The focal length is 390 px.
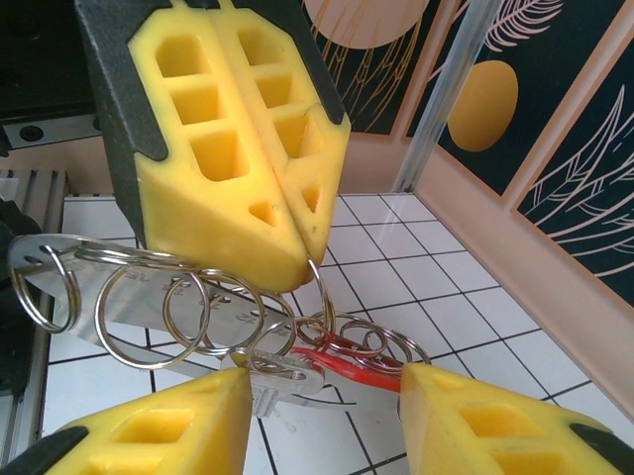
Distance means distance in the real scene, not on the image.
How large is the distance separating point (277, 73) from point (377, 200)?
2.568 ft

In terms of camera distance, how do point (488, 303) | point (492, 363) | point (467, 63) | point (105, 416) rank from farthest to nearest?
point (467, 63), point (488, 303), point (492, 363), point (105, 416)

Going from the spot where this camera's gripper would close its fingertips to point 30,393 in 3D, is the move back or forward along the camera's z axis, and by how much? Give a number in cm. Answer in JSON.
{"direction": "forward", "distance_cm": 28.7}

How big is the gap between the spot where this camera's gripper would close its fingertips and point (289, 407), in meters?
0.379

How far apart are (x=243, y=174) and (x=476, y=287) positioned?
69.1 centimetres

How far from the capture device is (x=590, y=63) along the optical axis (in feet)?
1.967

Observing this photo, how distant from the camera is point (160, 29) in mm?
80

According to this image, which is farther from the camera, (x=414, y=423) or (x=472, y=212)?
(x=472, y=212)

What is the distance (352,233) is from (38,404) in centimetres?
52.2

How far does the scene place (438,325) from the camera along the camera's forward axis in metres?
0.599

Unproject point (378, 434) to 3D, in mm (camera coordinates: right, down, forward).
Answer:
(70, 218, 438)

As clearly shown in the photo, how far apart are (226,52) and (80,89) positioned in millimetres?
51

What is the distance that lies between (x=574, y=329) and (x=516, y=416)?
27.78 inches

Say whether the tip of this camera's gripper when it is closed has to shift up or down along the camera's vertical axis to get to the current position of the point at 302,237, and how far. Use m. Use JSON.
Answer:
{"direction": "up", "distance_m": 0.035}

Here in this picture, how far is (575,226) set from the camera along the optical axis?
634 millimetres

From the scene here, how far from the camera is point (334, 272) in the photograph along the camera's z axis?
63.5 centimetres

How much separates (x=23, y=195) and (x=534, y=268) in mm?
858

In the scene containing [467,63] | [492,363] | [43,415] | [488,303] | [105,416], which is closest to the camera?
[105,416]

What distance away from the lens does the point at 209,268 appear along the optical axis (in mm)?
89

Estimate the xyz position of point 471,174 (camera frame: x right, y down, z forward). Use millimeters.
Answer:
(324, -141, 819)

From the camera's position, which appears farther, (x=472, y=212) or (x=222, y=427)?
(x=472, y=212)

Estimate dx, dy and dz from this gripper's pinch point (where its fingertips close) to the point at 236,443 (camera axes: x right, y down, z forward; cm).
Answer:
(-1.9, 0.8, -1.2)

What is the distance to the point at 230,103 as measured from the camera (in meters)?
0.082

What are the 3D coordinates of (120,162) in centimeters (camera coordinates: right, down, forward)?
(-4.3, -1.7, 8.6)

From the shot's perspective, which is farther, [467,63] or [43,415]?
[467,63]

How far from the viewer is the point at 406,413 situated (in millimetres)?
88

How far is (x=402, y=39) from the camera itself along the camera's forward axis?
74.1 centimetres
